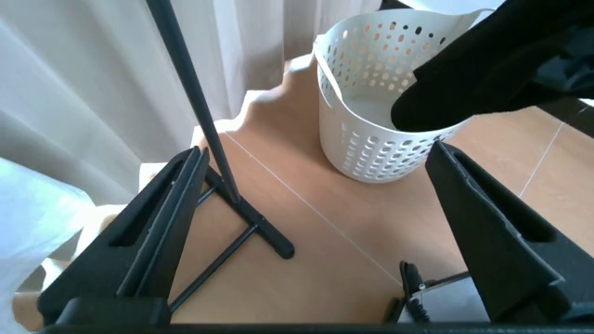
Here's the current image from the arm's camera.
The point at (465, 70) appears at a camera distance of 614 millimeters.
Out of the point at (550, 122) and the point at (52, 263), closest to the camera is the point at (52, 263).
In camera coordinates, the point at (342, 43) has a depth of 796 millimeters.
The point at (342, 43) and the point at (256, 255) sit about 602 millimeters from each other.
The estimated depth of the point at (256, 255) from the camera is 802 millimeters.
